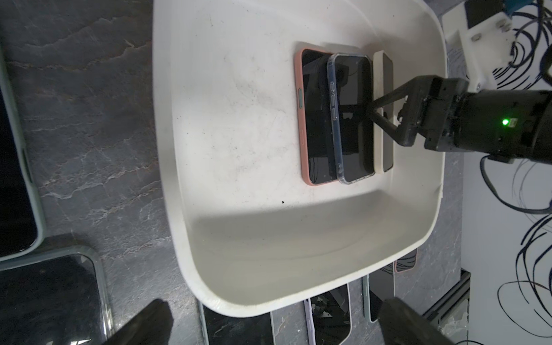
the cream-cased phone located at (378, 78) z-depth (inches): 11.6
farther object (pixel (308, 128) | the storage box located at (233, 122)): pixel (308, 128)
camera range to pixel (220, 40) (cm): 21.4
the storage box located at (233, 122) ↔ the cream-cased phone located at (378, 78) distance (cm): 20.1
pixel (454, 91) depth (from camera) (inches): 8.8
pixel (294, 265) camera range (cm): 21.6
